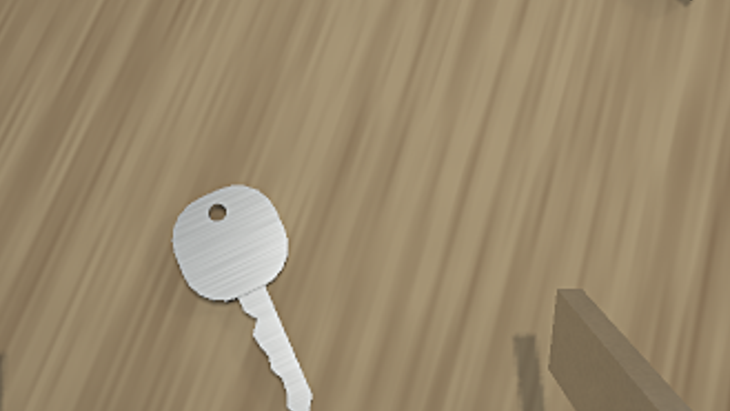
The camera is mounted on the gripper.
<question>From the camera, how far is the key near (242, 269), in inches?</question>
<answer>Approximately 6.3 inches</answer>
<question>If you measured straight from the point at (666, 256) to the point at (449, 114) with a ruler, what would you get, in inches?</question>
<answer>Approximately 2.1 inches</answer>
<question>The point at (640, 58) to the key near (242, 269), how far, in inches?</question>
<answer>Approximately 4.0 inches</answer>
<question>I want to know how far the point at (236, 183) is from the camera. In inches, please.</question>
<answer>Approximately 6.6 inches</answer>
